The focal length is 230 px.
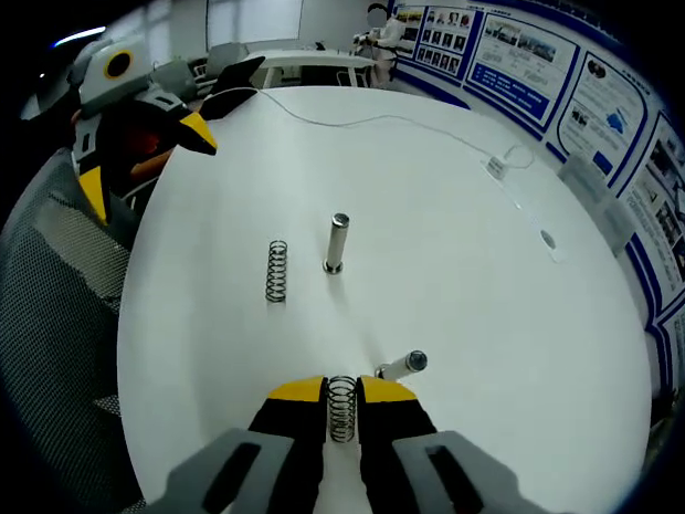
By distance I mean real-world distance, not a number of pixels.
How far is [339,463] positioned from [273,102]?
0.636 m

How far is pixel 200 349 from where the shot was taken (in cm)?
14.2

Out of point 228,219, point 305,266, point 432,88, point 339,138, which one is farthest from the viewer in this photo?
point 432,88

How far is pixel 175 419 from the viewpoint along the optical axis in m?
0.105

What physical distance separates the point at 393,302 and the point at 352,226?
88 millimetres

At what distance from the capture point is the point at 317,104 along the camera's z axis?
45.4 cm

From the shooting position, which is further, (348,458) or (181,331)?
(181,331)

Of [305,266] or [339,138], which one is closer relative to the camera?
[305,266]

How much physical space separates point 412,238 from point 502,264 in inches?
4.81

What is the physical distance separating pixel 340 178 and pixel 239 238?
0.144m

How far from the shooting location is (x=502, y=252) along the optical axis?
245 mm

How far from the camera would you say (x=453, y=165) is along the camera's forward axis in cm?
35.7

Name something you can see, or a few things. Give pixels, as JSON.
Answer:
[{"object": "small coiled steel spring", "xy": [341, 408]}]

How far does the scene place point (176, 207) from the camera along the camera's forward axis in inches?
8.78

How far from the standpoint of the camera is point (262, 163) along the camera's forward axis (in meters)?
0.284

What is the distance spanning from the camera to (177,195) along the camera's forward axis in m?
0.235

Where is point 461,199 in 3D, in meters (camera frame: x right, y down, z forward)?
(0.169, -0.084, 0.295)

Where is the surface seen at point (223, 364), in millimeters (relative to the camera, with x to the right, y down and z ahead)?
(-86, 77, 140)
